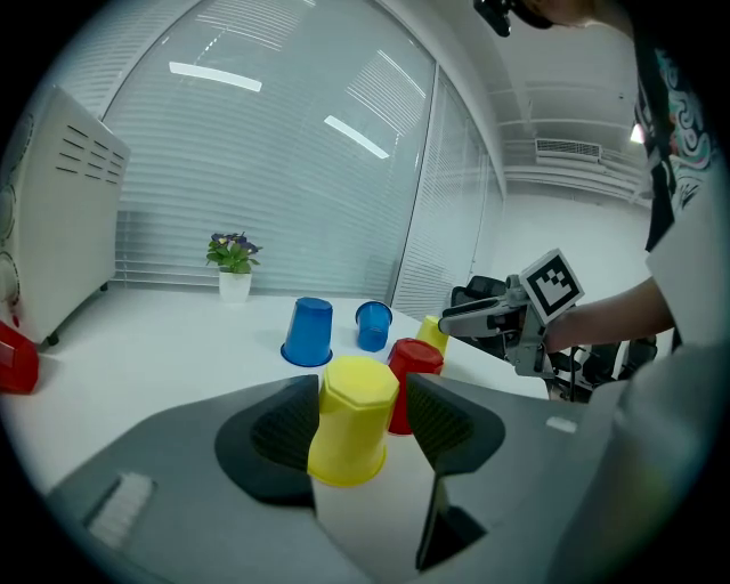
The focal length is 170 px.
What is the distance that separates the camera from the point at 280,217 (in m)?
0.418

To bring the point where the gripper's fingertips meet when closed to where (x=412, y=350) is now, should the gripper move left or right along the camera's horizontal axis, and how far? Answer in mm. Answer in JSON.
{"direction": "right", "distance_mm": 34}

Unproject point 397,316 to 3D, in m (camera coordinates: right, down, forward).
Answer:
(0.096, 0.087, 0.525)

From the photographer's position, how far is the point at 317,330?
0.206 m

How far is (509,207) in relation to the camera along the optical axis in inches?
80.11

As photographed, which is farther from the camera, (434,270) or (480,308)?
(434,270)

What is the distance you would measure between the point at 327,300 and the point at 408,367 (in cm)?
42.2

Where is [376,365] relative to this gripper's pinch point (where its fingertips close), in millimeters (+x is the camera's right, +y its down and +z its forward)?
(0, 4, 10)

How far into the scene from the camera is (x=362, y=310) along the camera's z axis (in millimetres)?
322

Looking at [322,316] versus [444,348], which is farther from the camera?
[444,348]

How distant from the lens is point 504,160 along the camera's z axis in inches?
69.96

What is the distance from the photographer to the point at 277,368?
0.589 ft

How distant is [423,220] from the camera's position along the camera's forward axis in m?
0.817

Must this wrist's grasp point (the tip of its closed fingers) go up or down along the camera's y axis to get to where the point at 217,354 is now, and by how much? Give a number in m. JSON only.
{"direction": "down", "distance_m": 0.027}

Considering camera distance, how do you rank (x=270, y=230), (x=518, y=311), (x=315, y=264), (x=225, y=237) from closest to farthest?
(x=518, y=311) → (x=225, y=237) → (x=270, y=230) → (x=315, y=264)

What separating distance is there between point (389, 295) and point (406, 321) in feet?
0.935

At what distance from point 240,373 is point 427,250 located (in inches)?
36.88

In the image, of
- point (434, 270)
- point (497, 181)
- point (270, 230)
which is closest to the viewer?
point (270, 230)

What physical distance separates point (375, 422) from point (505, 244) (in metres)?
2.934

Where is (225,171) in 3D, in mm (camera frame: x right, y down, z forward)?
(-336, -279, 291)

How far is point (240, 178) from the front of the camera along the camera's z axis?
0.320 metres

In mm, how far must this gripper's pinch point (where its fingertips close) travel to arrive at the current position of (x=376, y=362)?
13

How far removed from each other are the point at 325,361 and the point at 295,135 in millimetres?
565

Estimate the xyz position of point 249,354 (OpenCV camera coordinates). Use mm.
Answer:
(-151, 85, 188)

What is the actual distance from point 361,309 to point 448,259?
3.312ft

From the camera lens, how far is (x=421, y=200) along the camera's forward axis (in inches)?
30.19
